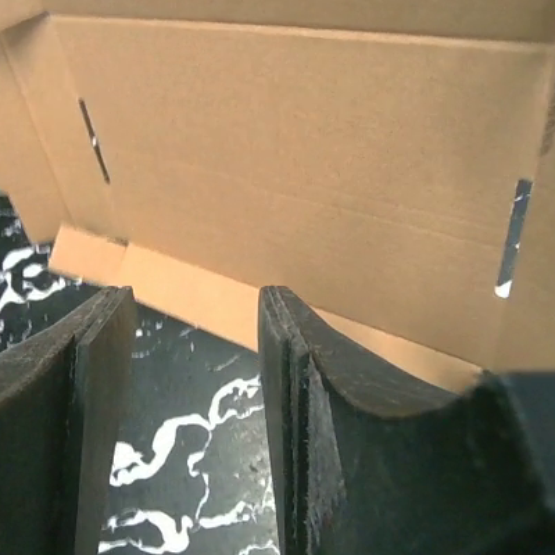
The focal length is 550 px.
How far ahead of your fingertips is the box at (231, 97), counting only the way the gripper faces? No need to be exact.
Approximately 0.09 meters.
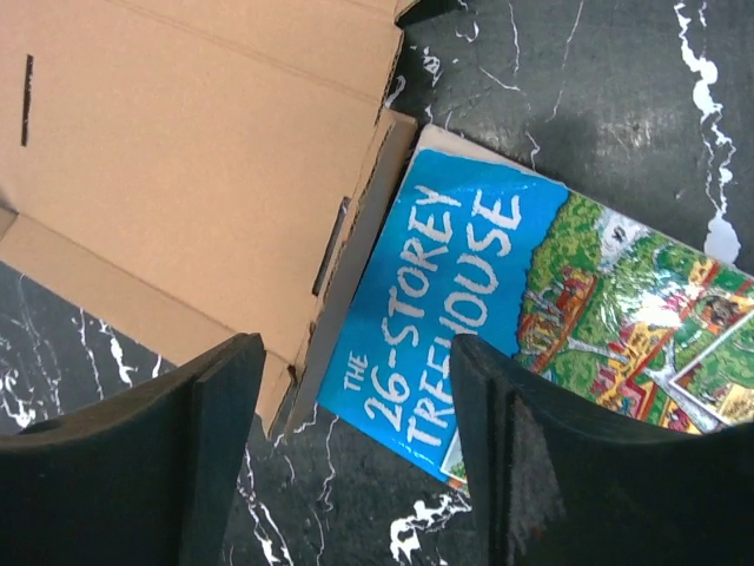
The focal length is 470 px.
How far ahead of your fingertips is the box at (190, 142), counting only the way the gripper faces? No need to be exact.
Approximately 0.12 meters.
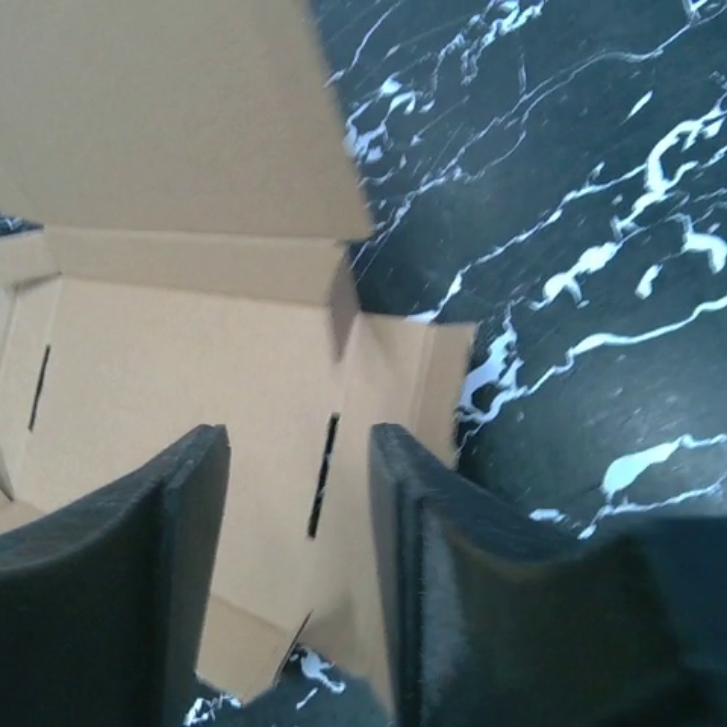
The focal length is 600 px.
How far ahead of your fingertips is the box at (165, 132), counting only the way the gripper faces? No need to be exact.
Approximately 0.12 meters.
